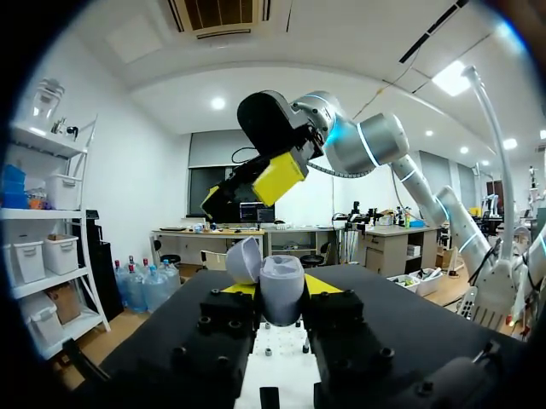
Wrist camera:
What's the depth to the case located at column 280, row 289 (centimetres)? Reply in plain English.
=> The distance from the camera to the case located at column 280, row 289 is 9.2cm.
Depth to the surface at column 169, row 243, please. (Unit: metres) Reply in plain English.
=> From the viewpoint of this photo, the surface at column 169, row 243 is 2.616m away.
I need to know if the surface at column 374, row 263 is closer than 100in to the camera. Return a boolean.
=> True
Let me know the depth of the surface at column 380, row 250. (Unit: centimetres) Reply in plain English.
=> The camera is separated from the surface at column 380, row 250 by 165.9cm.
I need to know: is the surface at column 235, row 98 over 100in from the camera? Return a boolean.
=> False
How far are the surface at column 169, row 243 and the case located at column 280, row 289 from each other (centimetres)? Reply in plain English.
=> From the surface at column 169, row 243 to the case located at column 280, row 289 it is 322.3cm.
